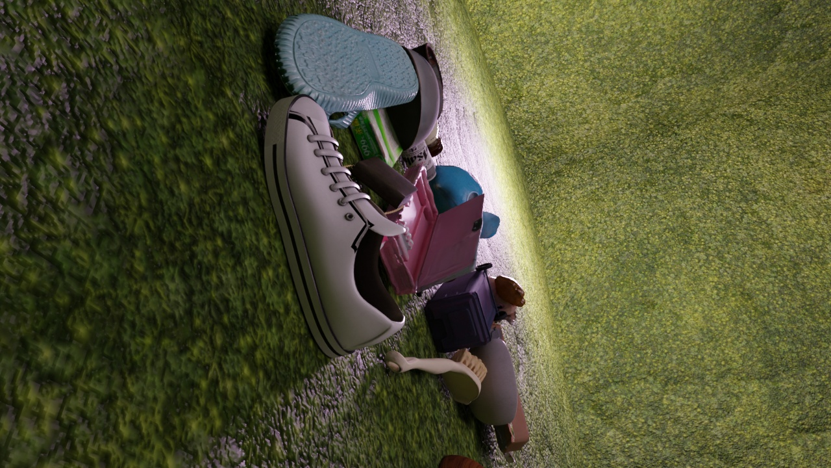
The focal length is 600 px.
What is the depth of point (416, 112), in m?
0.847
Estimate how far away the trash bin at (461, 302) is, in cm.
93.6
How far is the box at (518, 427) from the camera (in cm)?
106.3
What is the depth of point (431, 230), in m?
0.754
